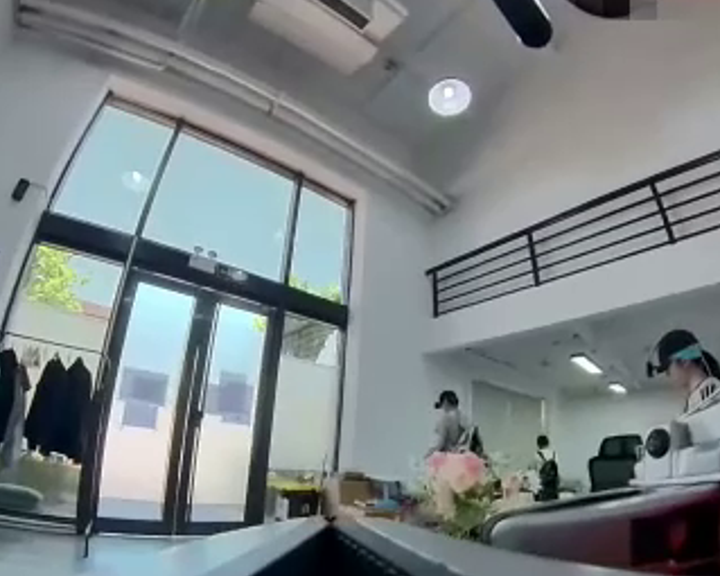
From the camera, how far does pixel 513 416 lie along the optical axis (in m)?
6.07

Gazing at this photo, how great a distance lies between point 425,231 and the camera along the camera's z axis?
19.410 feet

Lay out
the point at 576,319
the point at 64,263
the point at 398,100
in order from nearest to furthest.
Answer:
the point at 64,263
the point at 576,319
the point at 398,100

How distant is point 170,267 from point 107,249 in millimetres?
632

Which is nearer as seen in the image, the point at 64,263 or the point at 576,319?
the point at 64,263

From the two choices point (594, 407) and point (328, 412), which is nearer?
point (328, 412)

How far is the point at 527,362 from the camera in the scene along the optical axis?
18.401 feet

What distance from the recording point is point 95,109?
115.30 inches

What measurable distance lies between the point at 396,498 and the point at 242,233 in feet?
11.45

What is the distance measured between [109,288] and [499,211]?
16.410 ft

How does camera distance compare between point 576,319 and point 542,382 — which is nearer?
point 576,319

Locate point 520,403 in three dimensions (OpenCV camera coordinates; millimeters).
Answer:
(3286, 2228, 6318)

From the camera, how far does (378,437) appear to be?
3938mm

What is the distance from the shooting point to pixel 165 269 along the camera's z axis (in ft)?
10.17

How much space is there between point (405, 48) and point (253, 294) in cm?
382.1

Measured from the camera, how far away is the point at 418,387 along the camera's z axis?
4675mm

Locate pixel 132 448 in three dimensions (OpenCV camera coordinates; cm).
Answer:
(-199.4, 133.6, 237.2)

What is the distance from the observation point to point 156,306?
9.721 ft

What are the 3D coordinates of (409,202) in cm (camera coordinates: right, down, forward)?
(84.6, -147.6, 587.5)

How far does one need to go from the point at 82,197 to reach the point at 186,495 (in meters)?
3.05

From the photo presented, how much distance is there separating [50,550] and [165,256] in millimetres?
2749

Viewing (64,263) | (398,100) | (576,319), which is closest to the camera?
(64,263)

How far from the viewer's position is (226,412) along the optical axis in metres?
3.04
